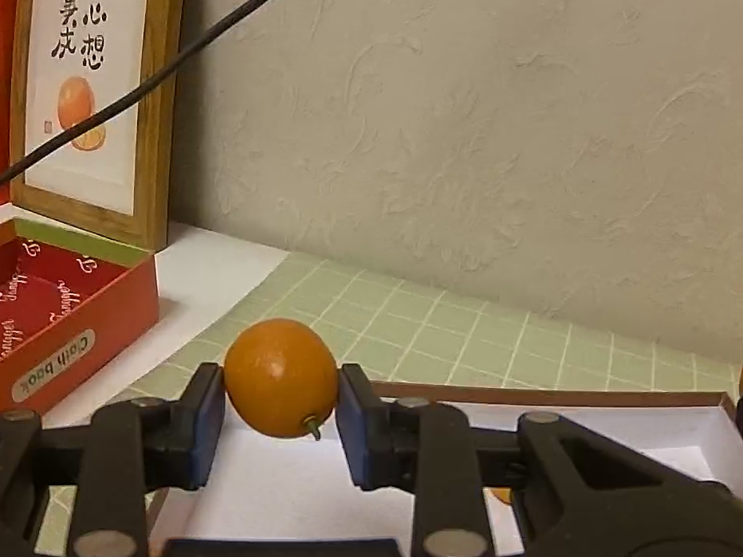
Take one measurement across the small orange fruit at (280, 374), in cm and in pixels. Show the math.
True size ≈ 3.0 cm
Edge pixels: (280, 319), (280, 437)
Apparent size = 437 - 319 = 118 px
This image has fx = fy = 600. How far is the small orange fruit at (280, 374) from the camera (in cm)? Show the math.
Distance = focal length × true size / apparent size = 600 × 3.0 / 118 = 15.3 cm
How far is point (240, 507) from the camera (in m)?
0.295
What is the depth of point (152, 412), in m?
0.110
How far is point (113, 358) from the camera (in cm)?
41.9
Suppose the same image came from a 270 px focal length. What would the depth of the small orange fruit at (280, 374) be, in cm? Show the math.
Distance = focal length × true size / apparent size = 270 × 3.0 / 118 = 6.9 cm
